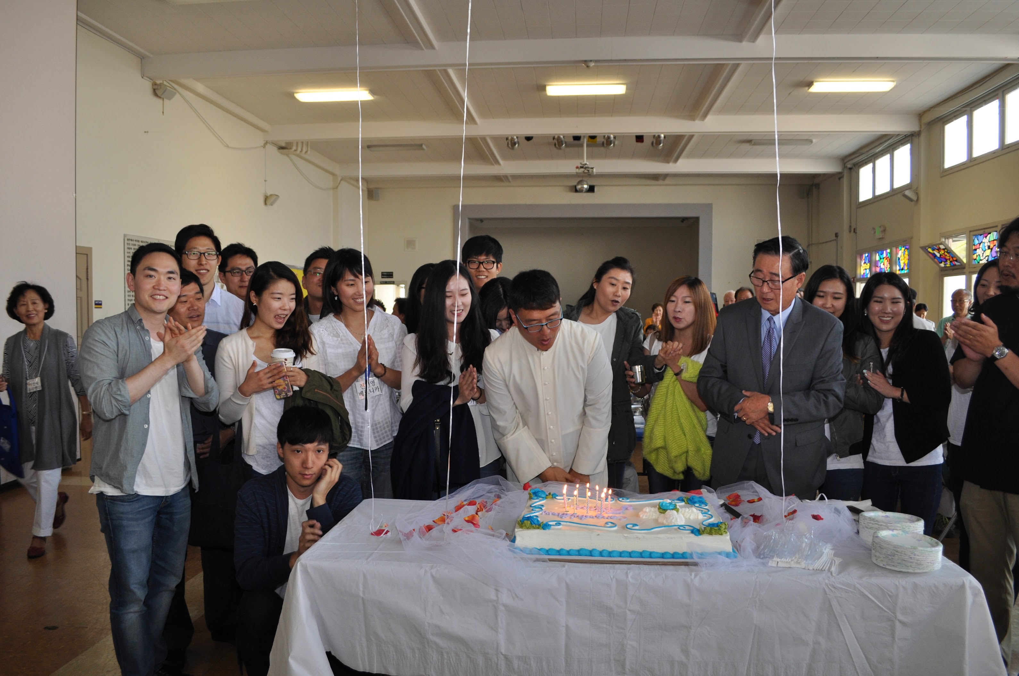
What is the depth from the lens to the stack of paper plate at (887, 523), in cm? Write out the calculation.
Edge pixels: (859, 532), (923, 519)
Physical size across the view ≈ 17.6 cm
Size in the image = √((923 - 859)² + (532 - 519)²) = 65 px
Focal length ≈ 640 px
Depth = focal length × physical size / size in the image = 640 × 17.6 / 65 = 173.3 cm
